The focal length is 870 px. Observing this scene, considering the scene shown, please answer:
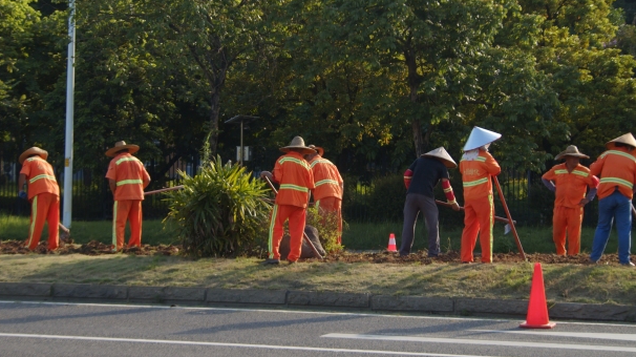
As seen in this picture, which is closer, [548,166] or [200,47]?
[200,47]

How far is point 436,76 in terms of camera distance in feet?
64.1

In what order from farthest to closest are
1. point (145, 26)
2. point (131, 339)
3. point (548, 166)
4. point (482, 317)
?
point (548, 166), point (145, 26), point (482, 317), point (131, 339)

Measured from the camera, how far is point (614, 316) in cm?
996

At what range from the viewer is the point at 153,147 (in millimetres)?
25129

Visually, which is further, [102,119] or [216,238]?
[102,119]

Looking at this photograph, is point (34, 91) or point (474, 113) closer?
point (474, 113)

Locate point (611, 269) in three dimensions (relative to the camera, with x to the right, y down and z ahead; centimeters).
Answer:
(368, 114, 1095)

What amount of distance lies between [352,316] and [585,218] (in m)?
12.1

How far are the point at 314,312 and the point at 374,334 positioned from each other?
5.41ft

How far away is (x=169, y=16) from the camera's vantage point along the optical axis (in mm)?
19485

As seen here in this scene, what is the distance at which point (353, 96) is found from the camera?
24.3m

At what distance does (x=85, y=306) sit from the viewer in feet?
35.0

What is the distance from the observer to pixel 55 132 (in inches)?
1003

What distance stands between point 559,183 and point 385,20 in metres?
5.76

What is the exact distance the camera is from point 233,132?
2818 cm

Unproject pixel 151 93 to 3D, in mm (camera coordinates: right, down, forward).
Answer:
(-4888, -2482, 25469)

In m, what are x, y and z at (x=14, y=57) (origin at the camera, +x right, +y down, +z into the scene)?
(-8.87, -3.54, 25.25)

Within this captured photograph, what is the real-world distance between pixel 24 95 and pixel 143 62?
3765 millimetres

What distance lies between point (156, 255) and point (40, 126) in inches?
598

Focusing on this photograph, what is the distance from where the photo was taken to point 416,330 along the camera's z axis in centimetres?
913

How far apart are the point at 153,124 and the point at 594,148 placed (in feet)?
42.0

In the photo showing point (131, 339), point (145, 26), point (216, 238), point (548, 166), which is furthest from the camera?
point (548, 166)
